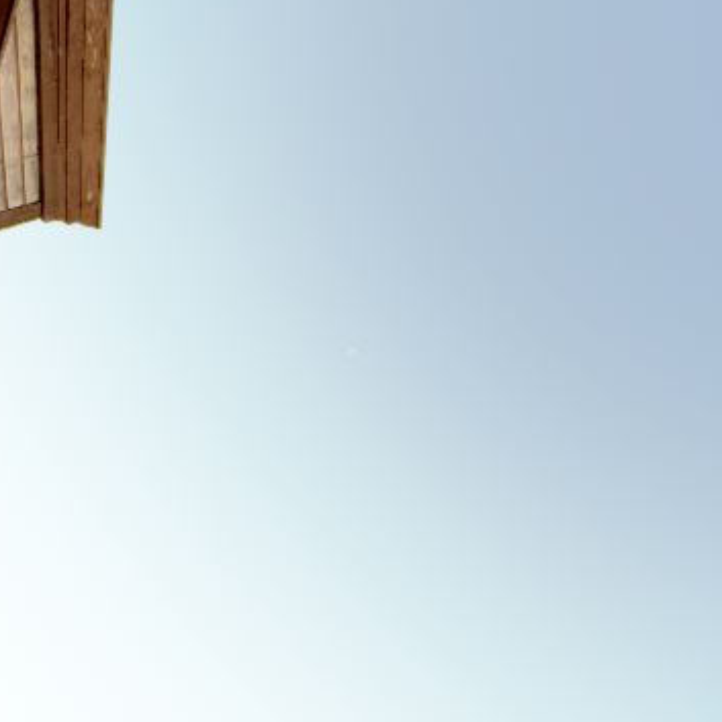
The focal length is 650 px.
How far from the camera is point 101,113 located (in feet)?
19.6

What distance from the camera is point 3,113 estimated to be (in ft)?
18.1

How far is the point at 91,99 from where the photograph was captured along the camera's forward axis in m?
5.83

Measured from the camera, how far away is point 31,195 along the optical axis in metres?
6.26

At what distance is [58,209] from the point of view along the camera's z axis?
256 inches

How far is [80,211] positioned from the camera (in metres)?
6.62

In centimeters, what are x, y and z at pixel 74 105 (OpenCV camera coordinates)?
(-238, -210, 580)

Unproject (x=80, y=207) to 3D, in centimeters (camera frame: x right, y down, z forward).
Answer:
(-267, -143, 659)

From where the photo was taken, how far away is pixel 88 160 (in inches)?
246

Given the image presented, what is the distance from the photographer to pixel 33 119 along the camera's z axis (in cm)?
576

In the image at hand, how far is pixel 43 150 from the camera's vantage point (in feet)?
19.5
